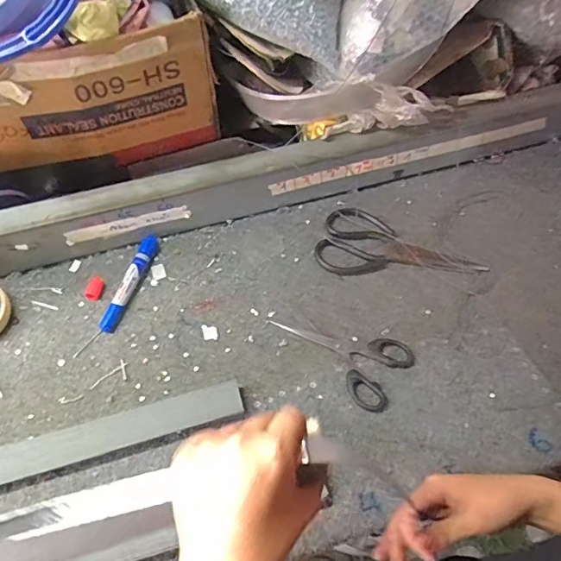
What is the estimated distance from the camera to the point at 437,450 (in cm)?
53.4

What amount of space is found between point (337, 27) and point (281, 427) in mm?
476

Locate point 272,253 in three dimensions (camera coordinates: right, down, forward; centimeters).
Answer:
(-1.1, -3.7, 66.6)

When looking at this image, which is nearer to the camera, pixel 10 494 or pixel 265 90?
pixel 10 494

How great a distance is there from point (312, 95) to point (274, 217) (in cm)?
16.9

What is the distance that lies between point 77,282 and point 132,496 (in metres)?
0.39

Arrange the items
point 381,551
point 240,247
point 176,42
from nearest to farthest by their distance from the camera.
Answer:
point 381,551, point 176,42, point 240,247

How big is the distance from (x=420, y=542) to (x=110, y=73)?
55.7 centimetres

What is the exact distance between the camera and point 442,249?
0.66m

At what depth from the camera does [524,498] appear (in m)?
0.43

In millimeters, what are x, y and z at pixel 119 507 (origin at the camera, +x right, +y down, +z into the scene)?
(-103, 145, 315)

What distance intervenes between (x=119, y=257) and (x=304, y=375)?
293 millimetres

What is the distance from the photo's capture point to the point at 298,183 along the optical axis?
0.67m

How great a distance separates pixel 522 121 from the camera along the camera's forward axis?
72.1 cm

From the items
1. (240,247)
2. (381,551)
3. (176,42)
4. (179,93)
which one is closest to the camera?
(381,551)

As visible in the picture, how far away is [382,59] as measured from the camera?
58.1 centimetres

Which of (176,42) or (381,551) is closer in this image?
(381,551)

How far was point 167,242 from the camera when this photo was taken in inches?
26.47

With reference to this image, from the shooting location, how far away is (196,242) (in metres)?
0.67

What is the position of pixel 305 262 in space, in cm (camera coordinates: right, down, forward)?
(3.4, -2.4, 65.9)

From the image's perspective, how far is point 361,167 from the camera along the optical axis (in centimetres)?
68.3

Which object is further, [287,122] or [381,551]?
[287,122]

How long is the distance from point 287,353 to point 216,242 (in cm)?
18.5
